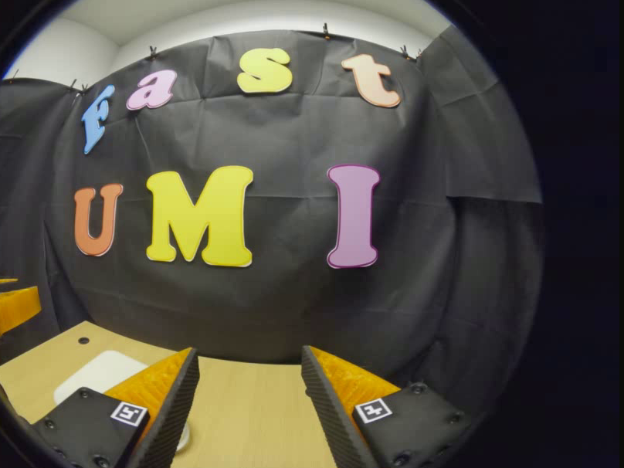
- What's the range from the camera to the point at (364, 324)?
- Around 65.9 cm.
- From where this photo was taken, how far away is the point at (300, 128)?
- I'd say 61.4 cm.
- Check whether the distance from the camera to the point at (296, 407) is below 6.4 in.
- No.
